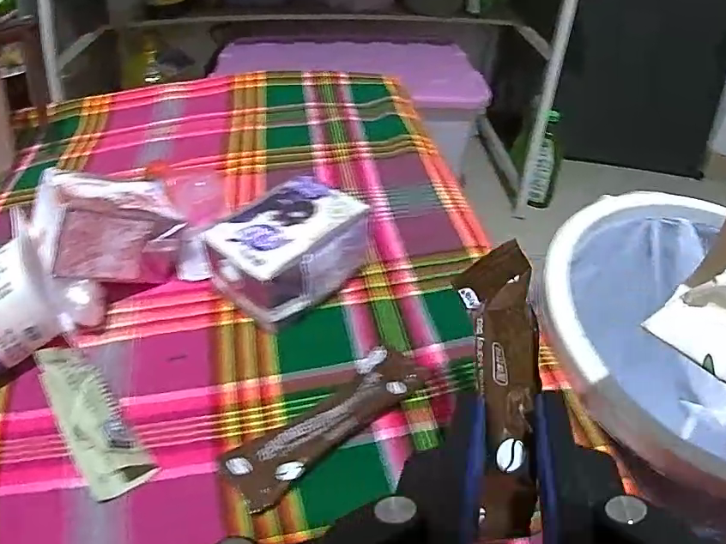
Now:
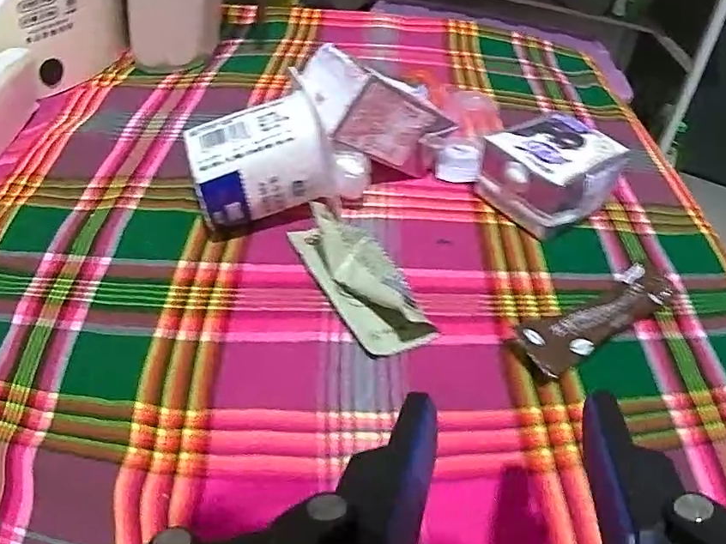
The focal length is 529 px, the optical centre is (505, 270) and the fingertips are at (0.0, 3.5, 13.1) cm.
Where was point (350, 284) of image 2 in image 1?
[80, 426]
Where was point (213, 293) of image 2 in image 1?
out of view
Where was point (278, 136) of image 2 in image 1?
[0, 290]
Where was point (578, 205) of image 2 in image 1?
[303, 290]
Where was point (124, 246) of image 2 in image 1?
out of view
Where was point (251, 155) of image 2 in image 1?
out of view
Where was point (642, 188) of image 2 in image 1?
[418, 234]
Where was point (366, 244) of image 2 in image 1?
[91, 383]
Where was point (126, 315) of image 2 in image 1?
out of view
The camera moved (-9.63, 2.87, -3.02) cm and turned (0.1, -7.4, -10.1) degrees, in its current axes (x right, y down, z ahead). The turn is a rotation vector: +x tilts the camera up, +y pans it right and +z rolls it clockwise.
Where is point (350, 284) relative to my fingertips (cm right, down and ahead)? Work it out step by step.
Match in image 1: (80, 426)
Lens distortion: too large to triangulate
Estimated depth ~ 20.8 cm
Right of the camera ~ -6.3 cm
Down from the camera ~ 0.6 cm
From the fingertips = (right, down, depth) - fingertips = (-6.3, 0.6, 20.8) - (0.0, 3.5, 13.1) = (-6.3, -2.9, 7.7) cm
Between the fingers? no
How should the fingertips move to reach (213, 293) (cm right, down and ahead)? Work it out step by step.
Match in image 1: out of view, so can't triangulate
Estimated depth ~ 19.2 cm
Right of the camera ~ -11.9 cm
Down from the camera ~ 1.0 cm
From the fingertips = (right, down, depth) - fingertips = (-11.9, 1.0, 19.2) - (0.0, 3.5, 13.1) = (-11.9, -2.5, 6.1) cm
Between the fingers? no
